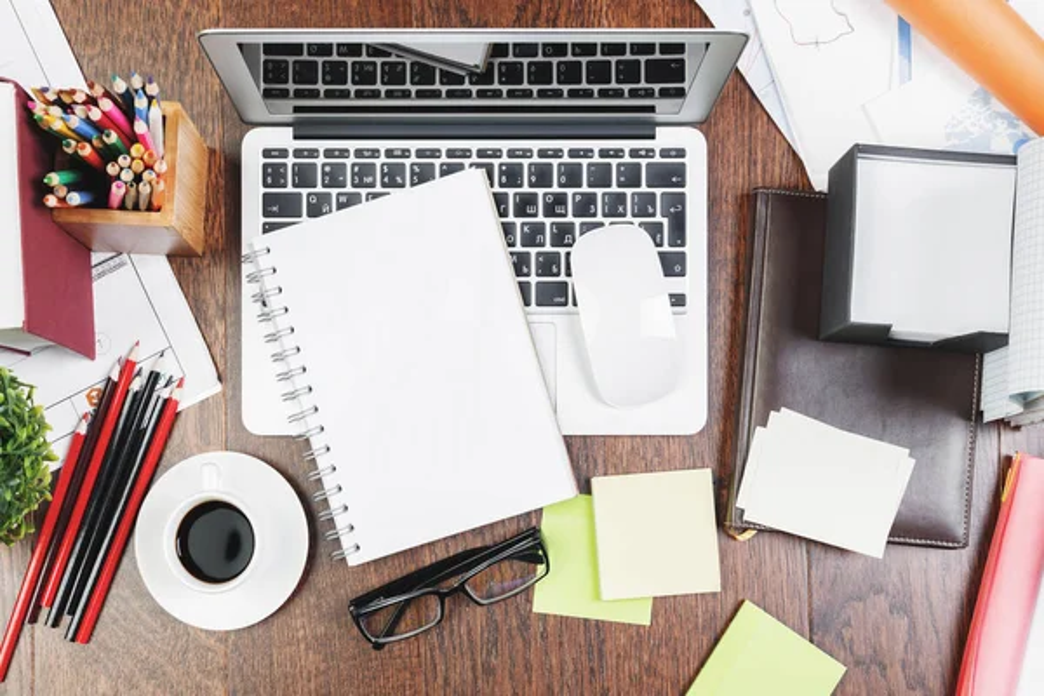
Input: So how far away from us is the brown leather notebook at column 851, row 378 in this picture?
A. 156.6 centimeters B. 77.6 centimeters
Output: B. 77.6 centimeters
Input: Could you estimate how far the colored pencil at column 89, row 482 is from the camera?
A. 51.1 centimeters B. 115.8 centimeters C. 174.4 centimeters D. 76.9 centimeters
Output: D. 76.9 centimeters
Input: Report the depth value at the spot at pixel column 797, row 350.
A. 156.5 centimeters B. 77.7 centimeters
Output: B. 77.7 centimeters
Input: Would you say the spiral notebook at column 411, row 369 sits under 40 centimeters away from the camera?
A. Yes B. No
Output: B. No
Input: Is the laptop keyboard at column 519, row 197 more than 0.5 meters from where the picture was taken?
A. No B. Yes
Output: B. Yes
